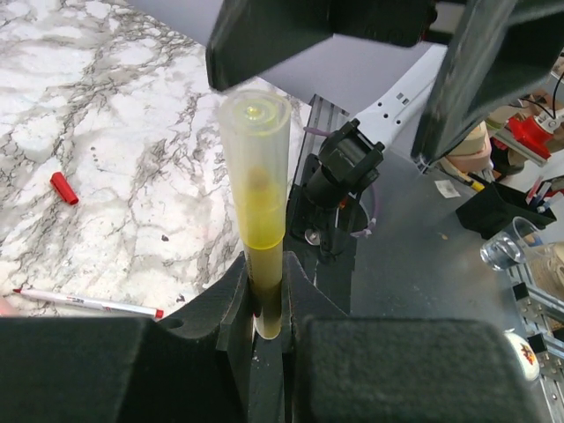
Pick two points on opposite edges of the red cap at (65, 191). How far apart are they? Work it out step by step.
True size ≈ 4.3 cm
Opposite edges: (53, 173), (73, 204)
Size in pixels = √((73 − 53)² + (204 − 173)²) = 37 px
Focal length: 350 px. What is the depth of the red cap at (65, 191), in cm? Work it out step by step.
Distance from the camera = focal length × true size ÷ size in pixels = 350 × 4.3 ÷ 37 = 40.7 cm
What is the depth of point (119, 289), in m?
0.362
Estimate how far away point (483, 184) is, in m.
0.948
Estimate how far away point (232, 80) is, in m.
0.104
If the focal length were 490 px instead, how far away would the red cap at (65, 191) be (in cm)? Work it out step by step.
Distance from the camera = focal length × true size ÷ size in pixels = 490 × 4.3 ÷ 37 = 56.9 cm
